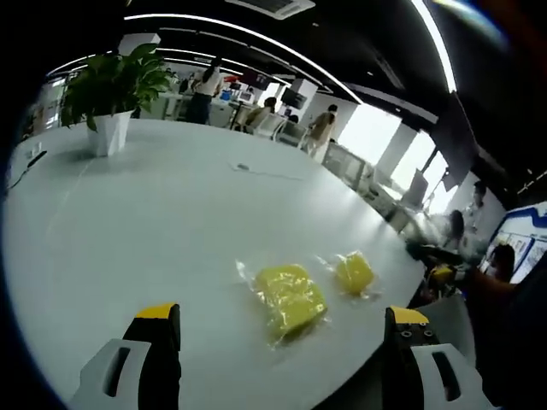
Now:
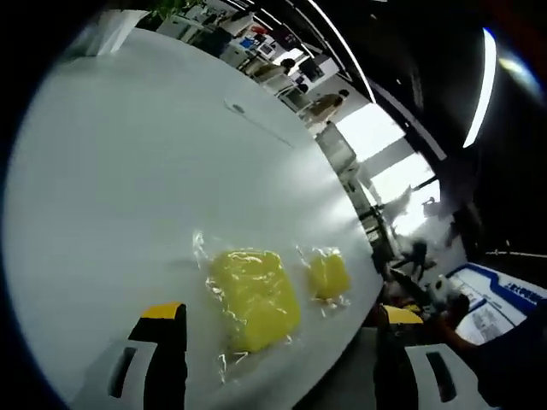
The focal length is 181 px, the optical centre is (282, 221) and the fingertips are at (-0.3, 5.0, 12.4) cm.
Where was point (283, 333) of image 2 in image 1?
[314, 315]
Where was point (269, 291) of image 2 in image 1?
[298, 290]
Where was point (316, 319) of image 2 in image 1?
[348, 309]
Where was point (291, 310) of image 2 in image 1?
[317, 300]
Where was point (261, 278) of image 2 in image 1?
[291, 282]
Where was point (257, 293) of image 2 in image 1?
[289, 291]
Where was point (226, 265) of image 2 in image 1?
[263, 277]
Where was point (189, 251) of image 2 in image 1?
[237, 276]
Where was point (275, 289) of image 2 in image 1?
[303, 288]
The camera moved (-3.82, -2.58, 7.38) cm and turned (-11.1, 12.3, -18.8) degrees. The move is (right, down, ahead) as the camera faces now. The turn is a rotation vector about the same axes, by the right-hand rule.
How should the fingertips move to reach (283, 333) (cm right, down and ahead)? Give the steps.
Match in image 1: (314, 315)
Lens distortion: large, but it has little effect on this depth
Corrected for the turn = (314, 315) rotated by (11.1, -12.3, 18.8) degrees = (250, 273)
Disparity in y = 273 − 333 = -60 px
Pixels from centre = 273 − 221 = 52 px
Depth = (focal length × move down − pixels from centre × move ahead) / disparity = (181 × (-2.58) − 52 × 7.38) / (-60) = (-466.98 − 383.76) / (-60) = -850.74 / (-60) = 14.2 cm
Right of the camera ≈ 0.1 cm
Down from the camera ≈ 10.2 cm
Offset = (right, down, depth) − fingertips = (0.1, 10.2, 14.2) − (-0.3, 5.0, 12.4) = (0.4, 5.2, 1.8) cm
Between the fingers? no
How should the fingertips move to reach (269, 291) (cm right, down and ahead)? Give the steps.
Match in image 1: (298, 290)
Lens distortion: small
Corrected for the turn = (298, 290) rotated by (11.1, -12.3, 18.8) degrees = (243, 249)
Disparity in y = 249 − 291 = -42 px
Pixels from centre = 249 − 221 = 28 px
Depth = (focal length × move down − pixels from centre × move ahead) / disparity = (181 × (-2.58) − 28 × 7.38) / (-42) = (-466.98 − 206.64) / (-42) = -673.62 / (-42) = 16.0 cm
Right of the camera ≈ -1.2 cm
Down from the camera ≈ 6.6 cm
Offset = (right, down, depth) − fingertips = (-1.2, 6.6, 16.0) − (-0.3, 5.0, 12.4) = (-0.9, 1.6, 3.6) cm
Between the fingers? no
